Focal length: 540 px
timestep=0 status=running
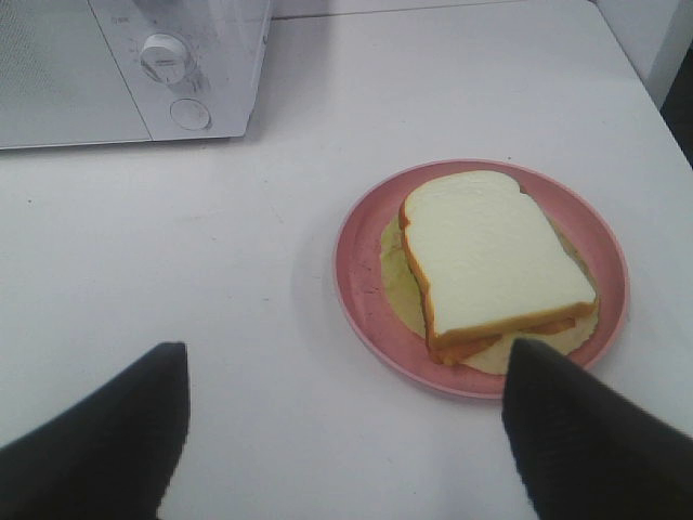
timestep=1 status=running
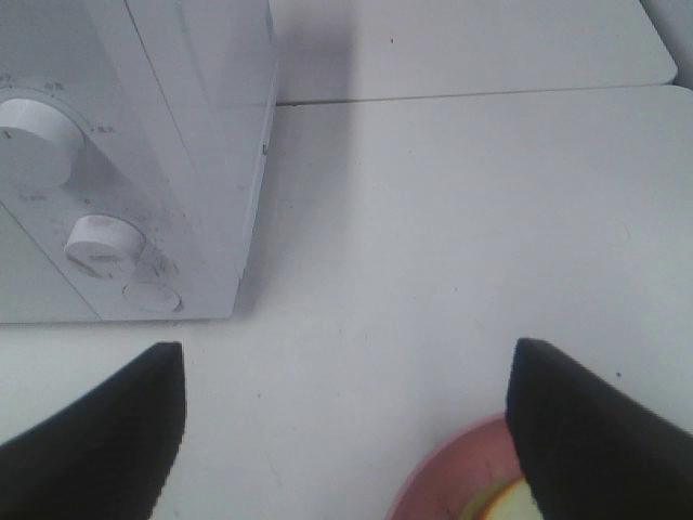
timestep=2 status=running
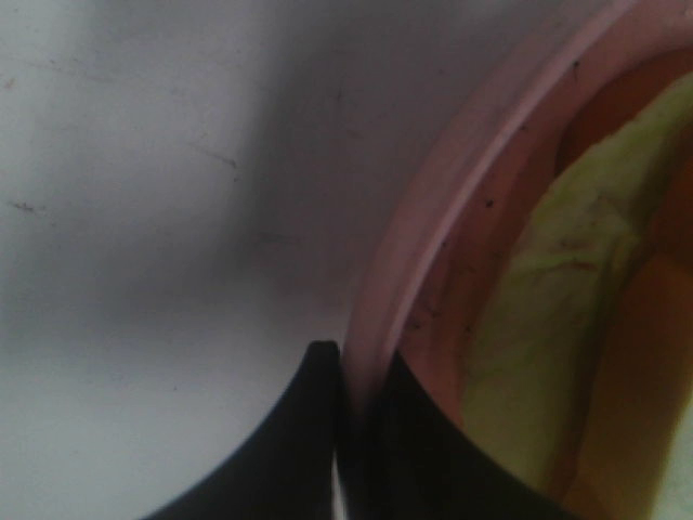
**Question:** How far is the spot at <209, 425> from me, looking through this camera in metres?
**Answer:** 0.153 m

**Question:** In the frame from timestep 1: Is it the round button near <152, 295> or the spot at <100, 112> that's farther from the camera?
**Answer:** the round button near <152, 295>

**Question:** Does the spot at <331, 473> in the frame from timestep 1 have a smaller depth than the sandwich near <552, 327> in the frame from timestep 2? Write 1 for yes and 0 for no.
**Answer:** 0

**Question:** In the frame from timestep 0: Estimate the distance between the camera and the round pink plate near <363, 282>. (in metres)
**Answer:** 0.419 m

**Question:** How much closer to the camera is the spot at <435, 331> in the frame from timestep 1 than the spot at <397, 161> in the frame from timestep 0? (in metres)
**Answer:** 0.137 m

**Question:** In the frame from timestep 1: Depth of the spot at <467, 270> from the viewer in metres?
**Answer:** 0.407 m

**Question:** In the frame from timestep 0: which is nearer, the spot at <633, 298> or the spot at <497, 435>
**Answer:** the spot at <497, 435>

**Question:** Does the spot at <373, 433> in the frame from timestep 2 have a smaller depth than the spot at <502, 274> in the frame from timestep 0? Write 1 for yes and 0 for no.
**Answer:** 1

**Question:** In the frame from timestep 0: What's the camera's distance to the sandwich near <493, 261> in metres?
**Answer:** 0.370 m

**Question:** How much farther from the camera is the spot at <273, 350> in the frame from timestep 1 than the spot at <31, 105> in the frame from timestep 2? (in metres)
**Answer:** 0.264 m

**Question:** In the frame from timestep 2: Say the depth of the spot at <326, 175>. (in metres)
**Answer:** 0.138 m

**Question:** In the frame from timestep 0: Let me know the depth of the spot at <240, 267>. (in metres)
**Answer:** 0.446 m

